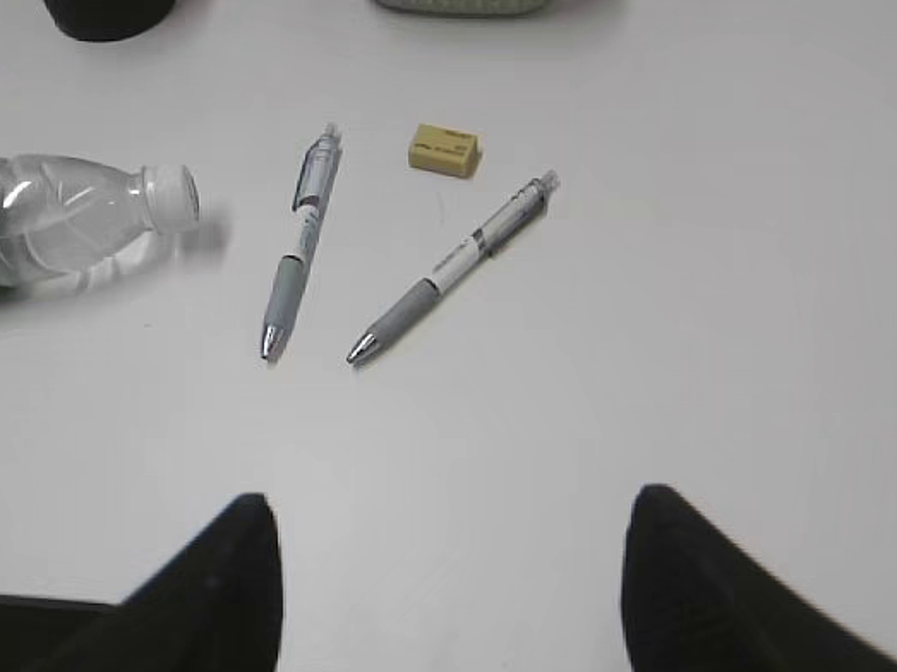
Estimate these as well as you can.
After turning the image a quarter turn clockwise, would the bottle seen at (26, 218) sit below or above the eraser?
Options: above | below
above
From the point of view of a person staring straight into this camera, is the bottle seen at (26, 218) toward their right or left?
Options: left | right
right
